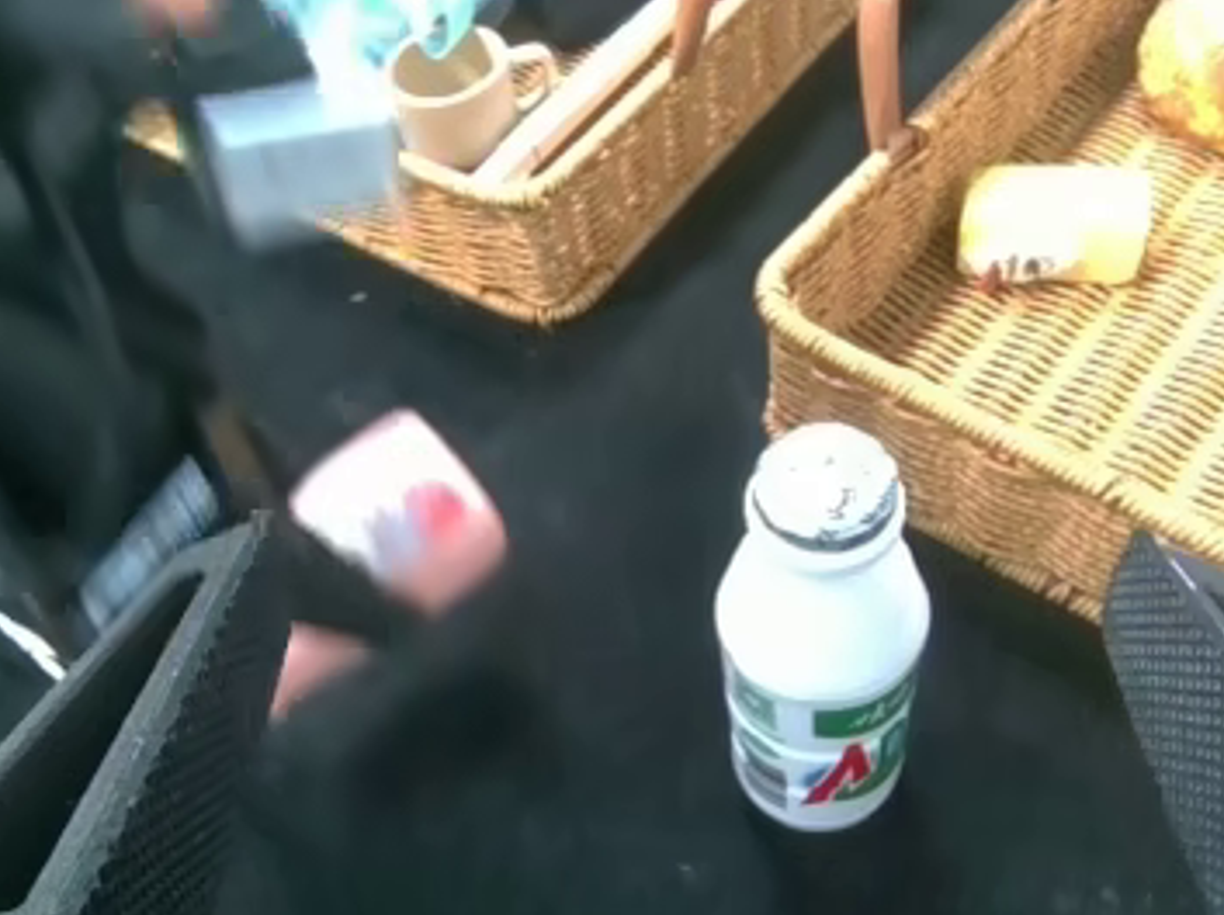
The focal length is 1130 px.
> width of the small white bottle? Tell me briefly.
roughly 5.0 cm
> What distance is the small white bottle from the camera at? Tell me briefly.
Close to 26.1 cm.
